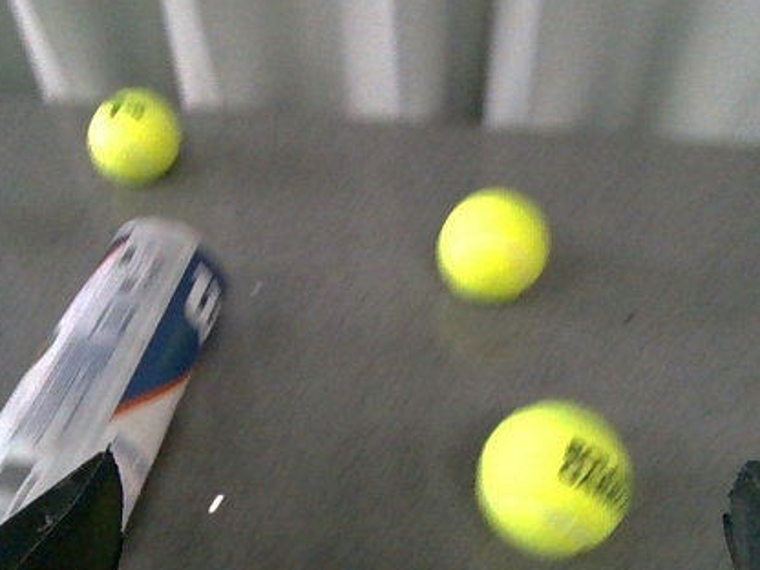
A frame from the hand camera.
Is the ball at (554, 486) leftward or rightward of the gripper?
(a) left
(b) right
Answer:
b
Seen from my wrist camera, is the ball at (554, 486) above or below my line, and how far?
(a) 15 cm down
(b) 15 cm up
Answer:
a
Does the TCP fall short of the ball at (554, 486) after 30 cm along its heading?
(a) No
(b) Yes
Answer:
a
